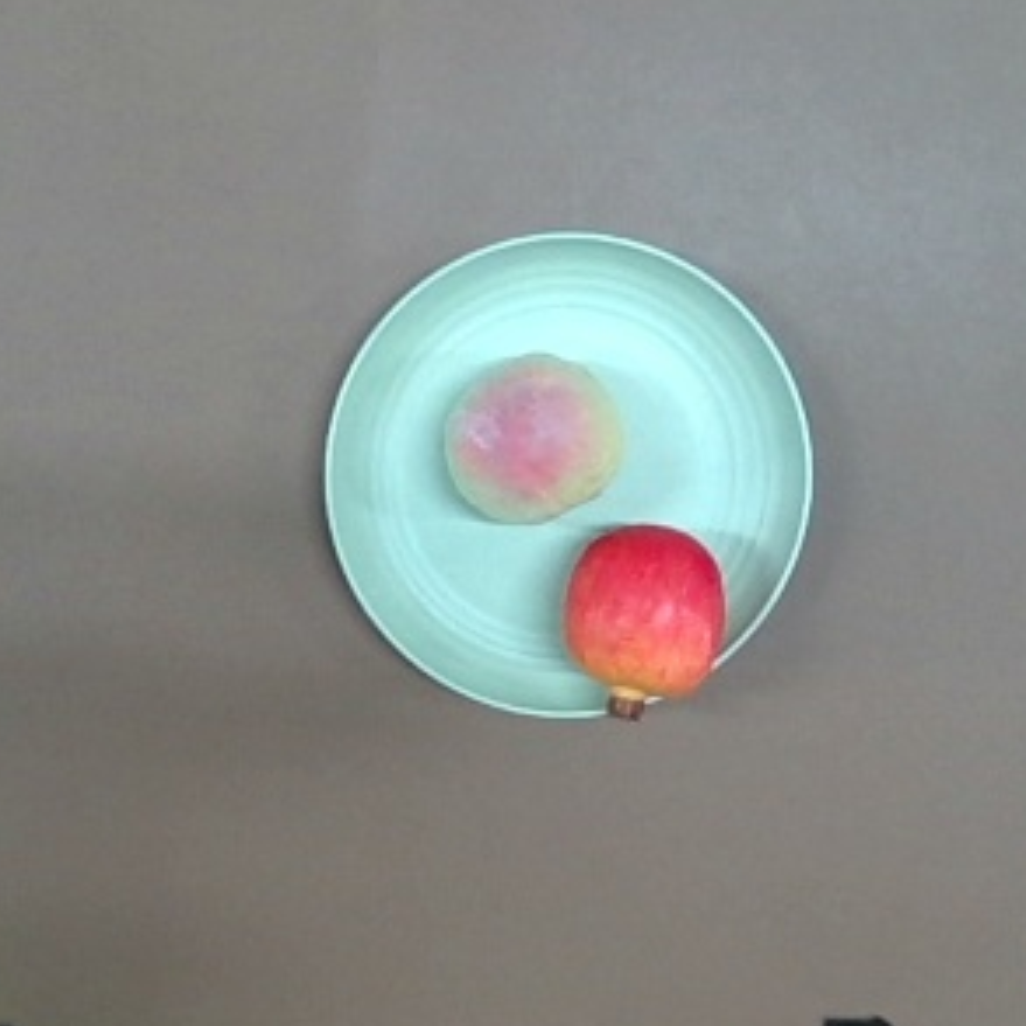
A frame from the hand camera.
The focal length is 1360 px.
Query: Horizontal position check: is the green plate at (460, 590) right or left of the red fruit at (649, 583) in the image?
Result: left
Query: Is the 15cm opening of the gripper wide enough for the red fruit at (649, 583)?
Result: Yes.
